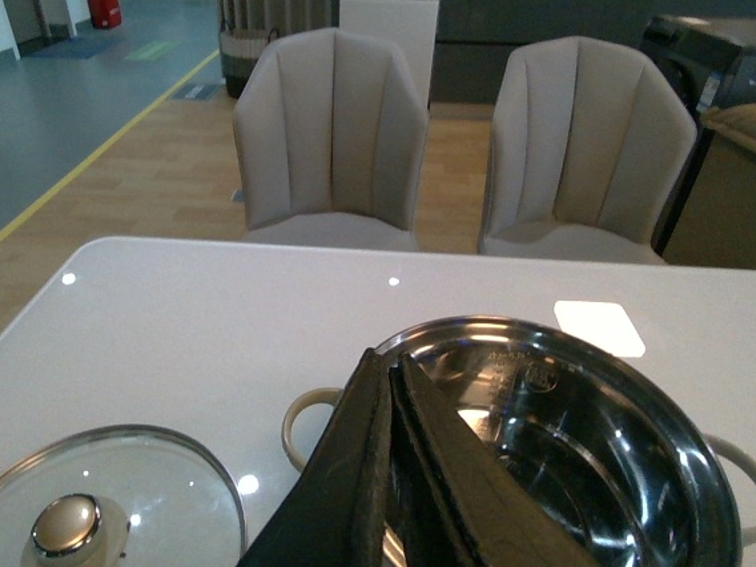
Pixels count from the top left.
- Along the approach axis, how far is the lid at [51, 514] ahead of the jaws? Round it. Reply in plain English.
- Only counting the approach direction, the lid at [51, 514] is forward of the fingertip plane by 15 centimetres.
- What's the sideways correction so the jaws line up with the lid at [51, 514]? Round it. Reply in plain English.
- Centering the tool tip on the lid at [51, 514] calls for a sideways translation of 21 centimetres to the left.
- wrist view, fingers at the lid at [51, 514], up or down? Reply in plain English.
- To face the lid at [51, 514] head-on, the arm should shift in its camera frame down.
